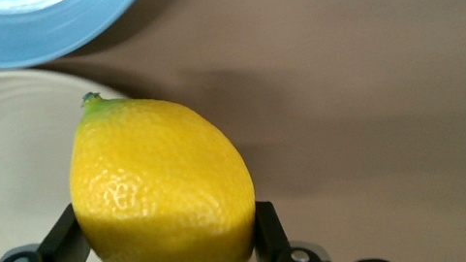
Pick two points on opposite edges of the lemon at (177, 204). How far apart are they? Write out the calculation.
Physical span ≈ 6.3 cm
Endpoints: (71, 194), (254, 212)
Span in the image = √((254 - 71)² + (212 - 194)²) = 184 px
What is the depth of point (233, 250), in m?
0.122
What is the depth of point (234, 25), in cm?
18.0
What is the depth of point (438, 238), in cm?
21.2
